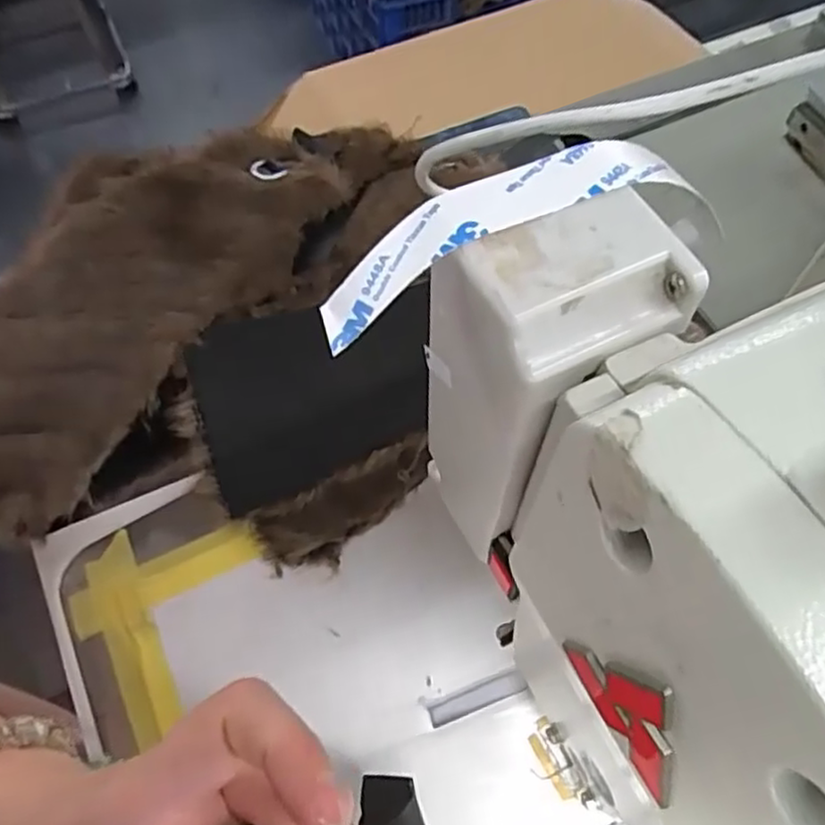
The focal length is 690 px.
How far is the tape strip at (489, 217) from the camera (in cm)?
16.0
